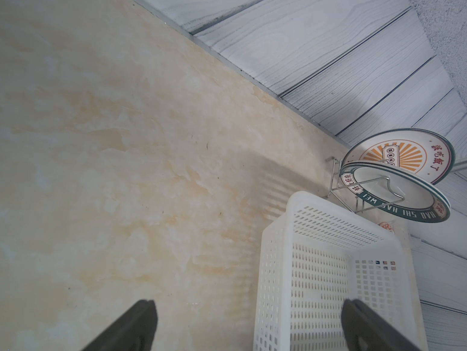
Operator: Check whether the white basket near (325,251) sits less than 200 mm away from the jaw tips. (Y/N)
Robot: N
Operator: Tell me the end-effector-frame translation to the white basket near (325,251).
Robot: 179 mm to the right, 223 mm down and 269 mm forward
